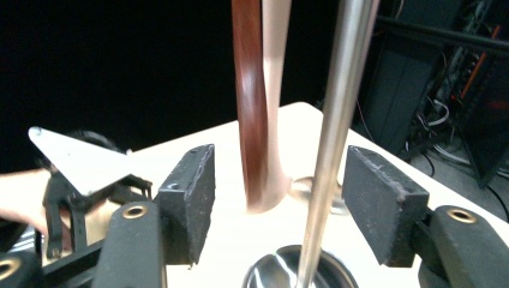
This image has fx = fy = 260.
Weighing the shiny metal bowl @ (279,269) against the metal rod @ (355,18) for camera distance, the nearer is the metal rod.
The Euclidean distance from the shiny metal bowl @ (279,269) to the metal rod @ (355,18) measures 29.8 cm.
